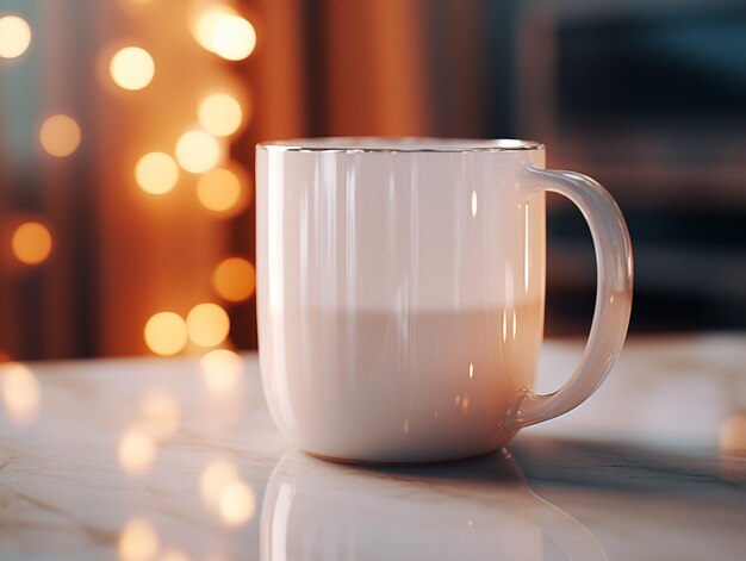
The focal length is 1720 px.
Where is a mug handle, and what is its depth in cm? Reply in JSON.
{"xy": [605, 294], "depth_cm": 50.8}
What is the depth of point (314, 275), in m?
0.509
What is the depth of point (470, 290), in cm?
50.7
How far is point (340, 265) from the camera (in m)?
0.505
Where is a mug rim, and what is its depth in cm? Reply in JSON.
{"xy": [399, 145], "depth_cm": 57.4}
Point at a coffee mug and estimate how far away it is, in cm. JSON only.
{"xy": [417, 292], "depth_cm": 50.3}
